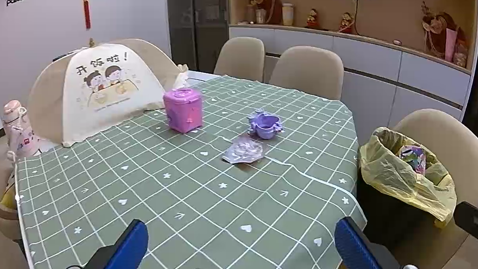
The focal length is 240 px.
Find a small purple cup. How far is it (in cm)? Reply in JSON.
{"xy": [264, 125], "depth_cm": 58.3}
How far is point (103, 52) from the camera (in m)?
0.652
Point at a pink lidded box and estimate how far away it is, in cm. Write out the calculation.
Position in the image: (183, 110)
Endpoints: (180, 88), (189, 131)
Size in pixels = √((189 - 180)² + (131 - 88)²) = 44 px
Real size ≈ 11.0 cm
Depth = focal length · real size / size in pixels = 240 · 11.0 / 44 = 60.0 cm
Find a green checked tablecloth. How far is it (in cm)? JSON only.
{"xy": [179, 205], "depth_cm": 38.3}
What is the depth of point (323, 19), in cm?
144.2
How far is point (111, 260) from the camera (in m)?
0.077
